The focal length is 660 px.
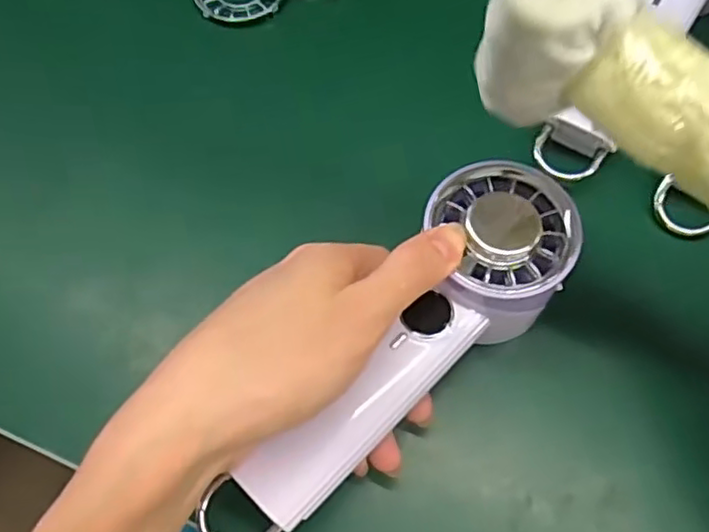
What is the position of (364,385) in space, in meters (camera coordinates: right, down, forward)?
(0.004, 0.048, 0.265)

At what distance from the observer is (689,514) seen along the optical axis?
0.289m

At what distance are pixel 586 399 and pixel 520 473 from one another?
47 mm

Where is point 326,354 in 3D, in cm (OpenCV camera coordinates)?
(-1.0, 3.0, 22.1)

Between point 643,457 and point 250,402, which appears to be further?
point 643,457

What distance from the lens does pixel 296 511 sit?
24.9 centimetres

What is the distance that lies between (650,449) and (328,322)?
176 mm

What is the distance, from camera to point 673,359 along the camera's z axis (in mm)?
312

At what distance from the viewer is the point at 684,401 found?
12.03 inches

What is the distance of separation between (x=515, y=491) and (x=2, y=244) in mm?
542

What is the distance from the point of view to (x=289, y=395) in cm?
21.5

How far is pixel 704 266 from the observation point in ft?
1.023

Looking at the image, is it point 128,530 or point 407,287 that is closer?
point 128,530

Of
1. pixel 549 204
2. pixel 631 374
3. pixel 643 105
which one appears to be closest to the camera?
pixel 643 105

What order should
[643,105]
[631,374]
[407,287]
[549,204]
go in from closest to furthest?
[643,105]
[407,287]
[549,204]
[631,374]

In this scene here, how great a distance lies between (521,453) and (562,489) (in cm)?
2.3

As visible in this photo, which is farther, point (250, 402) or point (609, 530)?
point (609, 530)

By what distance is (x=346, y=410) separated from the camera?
0.262 m

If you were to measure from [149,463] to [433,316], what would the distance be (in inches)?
4.96

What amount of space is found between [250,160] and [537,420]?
597 mm

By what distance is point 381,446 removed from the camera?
0.897 feet

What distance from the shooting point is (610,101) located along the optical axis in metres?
0.206

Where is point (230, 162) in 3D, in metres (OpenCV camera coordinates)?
(-0.158, -0.131, 0.836)
